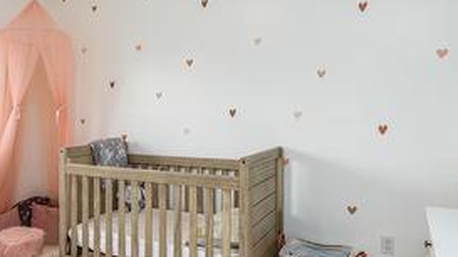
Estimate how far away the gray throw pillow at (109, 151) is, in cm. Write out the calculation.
Edges: (90, 151), (128, 151)
True size ≈ 30.2 cm
Size in pixels = 128 - 90 = 38 px
Focal length ≈ 400 px
Depth = focal length * true size / size in pixels = 400 * 30.2 / 38 = 317.9 cm
